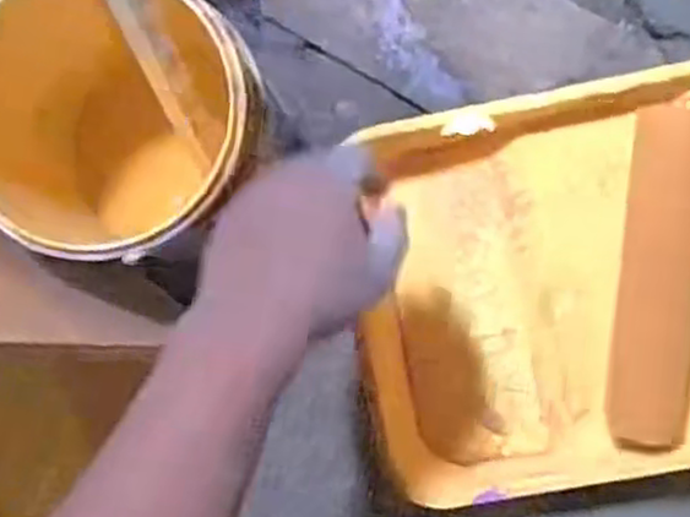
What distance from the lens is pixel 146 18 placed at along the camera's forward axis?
0.563m

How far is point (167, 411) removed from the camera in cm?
39.0

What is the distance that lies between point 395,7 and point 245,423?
440mm

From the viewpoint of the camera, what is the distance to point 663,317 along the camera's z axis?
0.625 m

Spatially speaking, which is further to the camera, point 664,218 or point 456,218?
point 456,218

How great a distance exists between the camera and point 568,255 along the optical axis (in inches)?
25.72

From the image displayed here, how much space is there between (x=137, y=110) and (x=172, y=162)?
0.117m

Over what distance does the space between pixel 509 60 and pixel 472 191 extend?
11.5 cm

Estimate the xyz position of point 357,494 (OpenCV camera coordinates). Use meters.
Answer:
(0.011, 0.191, 0.712)

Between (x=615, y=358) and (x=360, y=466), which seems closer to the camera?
(x=615, y=358)

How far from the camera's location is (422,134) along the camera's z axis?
0.655 meters

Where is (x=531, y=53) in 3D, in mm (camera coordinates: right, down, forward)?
(152, -167, 700)

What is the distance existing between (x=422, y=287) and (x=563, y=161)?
0.495 ft

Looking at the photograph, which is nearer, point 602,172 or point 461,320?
point 602,172

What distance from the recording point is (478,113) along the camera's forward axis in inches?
25.51

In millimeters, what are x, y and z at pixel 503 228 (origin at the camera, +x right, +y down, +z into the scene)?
(125, -24, 678)

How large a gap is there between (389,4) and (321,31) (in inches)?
2.38

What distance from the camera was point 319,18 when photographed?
0.739 m

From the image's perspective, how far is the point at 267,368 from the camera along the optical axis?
0.407m

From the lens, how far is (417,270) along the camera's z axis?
0.702 meters

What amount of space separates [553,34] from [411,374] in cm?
29.7
